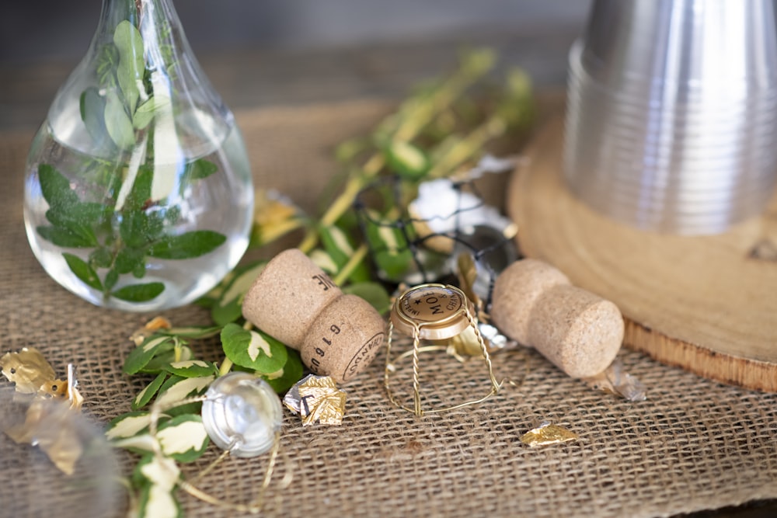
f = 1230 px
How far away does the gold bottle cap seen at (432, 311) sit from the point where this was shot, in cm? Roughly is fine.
40 centimeters
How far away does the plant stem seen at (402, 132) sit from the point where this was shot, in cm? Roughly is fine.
59 centimeters
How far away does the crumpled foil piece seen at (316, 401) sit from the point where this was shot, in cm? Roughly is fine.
41 centimeters
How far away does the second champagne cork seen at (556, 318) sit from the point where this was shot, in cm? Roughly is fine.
42 centimeters
